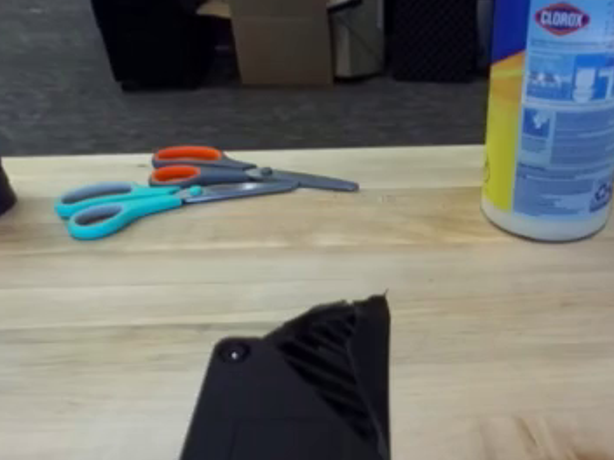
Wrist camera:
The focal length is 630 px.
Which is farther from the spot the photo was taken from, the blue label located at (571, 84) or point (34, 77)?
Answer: point (34, 77)
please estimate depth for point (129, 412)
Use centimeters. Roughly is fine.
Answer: ~39 centimeters
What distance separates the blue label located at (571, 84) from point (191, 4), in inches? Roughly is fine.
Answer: ~121 inches
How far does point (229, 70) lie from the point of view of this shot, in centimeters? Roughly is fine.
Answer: ~349 centimeters
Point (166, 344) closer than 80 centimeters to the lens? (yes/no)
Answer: yes
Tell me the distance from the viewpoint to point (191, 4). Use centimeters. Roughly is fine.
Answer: ~325 centimeters
